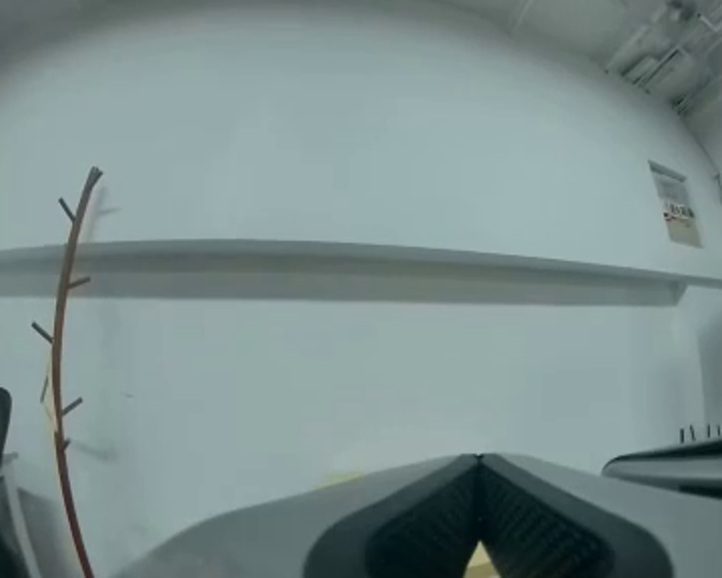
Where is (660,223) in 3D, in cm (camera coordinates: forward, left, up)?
(102.8, -149.1, 36.5)

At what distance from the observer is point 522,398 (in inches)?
38.27

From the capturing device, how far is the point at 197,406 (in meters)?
0.975

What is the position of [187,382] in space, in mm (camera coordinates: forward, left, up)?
(992, 587, -296)

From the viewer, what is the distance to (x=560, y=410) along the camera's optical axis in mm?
953

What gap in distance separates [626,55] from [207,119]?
2423 millimetres

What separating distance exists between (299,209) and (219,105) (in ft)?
1.921

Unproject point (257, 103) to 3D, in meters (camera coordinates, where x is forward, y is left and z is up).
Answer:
(1.096, 0.426, 0.689)

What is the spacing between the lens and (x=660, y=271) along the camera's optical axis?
3.163 feet

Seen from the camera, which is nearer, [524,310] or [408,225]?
[408,225]

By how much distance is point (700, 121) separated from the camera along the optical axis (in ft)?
3.839

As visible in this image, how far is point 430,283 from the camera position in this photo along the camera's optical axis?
3.554ft

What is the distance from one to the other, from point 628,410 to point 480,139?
1.387 metres

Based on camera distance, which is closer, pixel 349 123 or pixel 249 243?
pixel 249 243

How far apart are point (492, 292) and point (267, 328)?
815mm

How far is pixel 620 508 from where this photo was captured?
45 mm

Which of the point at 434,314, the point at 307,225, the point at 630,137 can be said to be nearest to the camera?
the point at 307,225

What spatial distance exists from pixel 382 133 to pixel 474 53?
785 mm

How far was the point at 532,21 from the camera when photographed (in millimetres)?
1275

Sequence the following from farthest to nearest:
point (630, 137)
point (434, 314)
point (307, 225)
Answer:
1. point (630, 137)
2. point (434, 314)
3. point (307, 225)

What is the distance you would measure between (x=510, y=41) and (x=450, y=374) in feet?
5.997

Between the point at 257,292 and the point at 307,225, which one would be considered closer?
the point at 307,225

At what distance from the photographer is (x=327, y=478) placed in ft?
2.929
